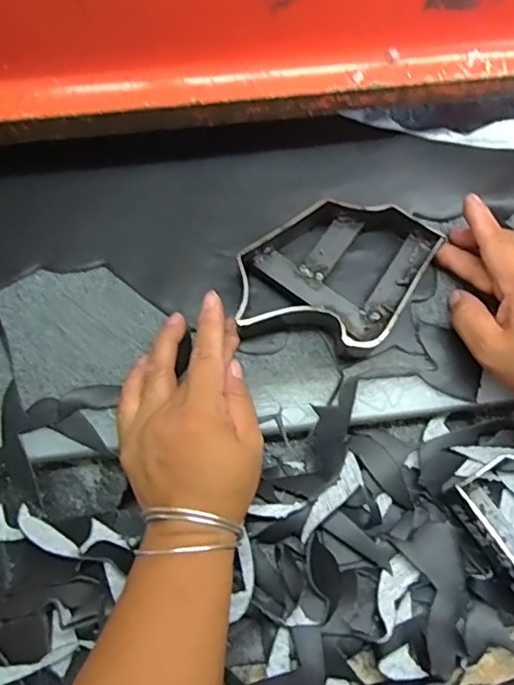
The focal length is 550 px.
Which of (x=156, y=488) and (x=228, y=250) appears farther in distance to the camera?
(x=228, y=250)

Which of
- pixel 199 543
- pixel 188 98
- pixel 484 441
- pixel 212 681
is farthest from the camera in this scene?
pixel 484 441

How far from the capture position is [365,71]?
0.377m

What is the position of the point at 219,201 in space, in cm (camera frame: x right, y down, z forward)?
(-2.8, -10.7, 41.8)

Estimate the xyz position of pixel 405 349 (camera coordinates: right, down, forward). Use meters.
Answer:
(0.106, 0.005, 0.393)

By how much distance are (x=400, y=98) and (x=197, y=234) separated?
174 millimetres

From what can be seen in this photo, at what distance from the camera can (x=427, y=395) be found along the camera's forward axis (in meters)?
0.386

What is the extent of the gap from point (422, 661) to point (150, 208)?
0.357 meters

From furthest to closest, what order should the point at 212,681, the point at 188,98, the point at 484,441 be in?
the point at 484,441
the point at 188,98
the point at 212,681

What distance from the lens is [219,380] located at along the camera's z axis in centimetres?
33.9

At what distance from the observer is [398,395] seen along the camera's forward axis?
1.256ft

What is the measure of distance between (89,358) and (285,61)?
0.798 ft

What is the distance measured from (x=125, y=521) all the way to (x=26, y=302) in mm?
172

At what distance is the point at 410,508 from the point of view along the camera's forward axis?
38.9cm

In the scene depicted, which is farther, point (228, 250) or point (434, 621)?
point (228, 250)

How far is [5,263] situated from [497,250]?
0.344 m

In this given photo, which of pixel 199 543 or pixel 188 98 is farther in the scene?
pixel 188 98

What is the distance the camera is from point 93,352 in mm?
390

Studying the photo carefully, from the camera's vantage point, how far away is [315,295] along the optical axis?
0.384 m

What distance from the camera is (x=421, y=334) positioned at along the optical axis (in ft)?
1.301

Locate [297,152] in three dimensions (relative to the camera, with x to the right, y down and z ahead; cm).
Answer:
(3.1, -15.0, 43.2)

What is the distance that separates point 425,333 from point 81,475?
0.269 metres

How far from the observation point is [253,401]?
380 mm
